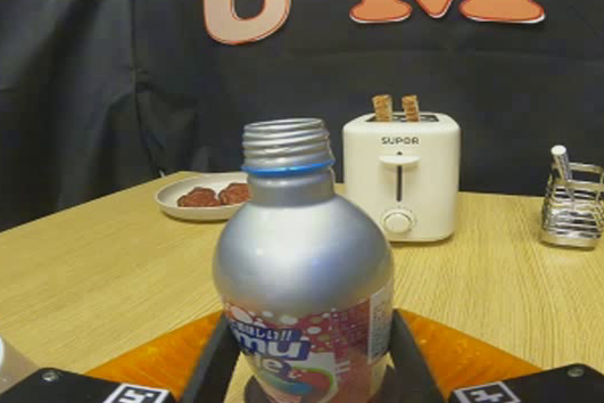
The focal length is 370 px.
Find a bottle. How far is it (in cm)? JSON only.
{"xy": [300, 258], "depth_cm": 10.5}
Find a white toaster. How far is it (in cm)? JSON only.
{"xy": [402, 156], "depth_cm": 36.7}
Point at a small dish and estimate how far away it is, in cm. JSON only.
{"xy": [215, 179], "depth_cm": 68.2}
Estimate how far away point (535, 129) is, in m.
0.550
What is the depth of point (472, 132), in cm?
60.8
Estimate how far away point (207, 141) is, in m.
0.901
